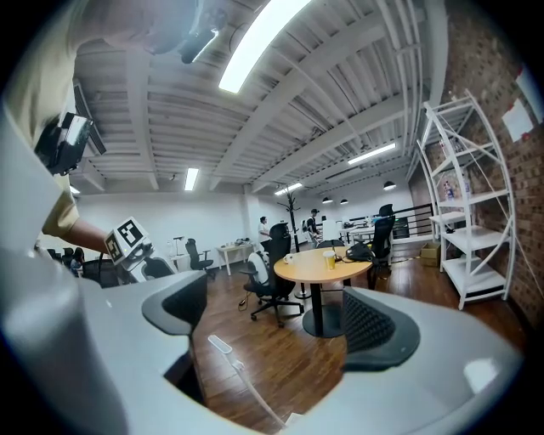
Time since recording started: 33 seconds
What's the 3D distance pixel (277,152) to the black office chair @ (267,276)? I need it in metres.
2.91 metres
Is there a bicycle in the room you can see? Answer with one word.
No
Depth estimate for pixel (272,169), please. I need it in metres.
3.98 metres
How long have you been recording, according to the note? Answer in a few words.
33 seconds
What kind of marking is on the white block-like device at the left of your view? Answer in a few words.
A black-and-white square marker pattern
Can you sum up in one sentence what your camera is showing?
A wide fisheye view of an office-like room with a round wooden-topped table, black office chairs, a white shelving unit by a brick wall, and pale gripper jaws in the foreground.
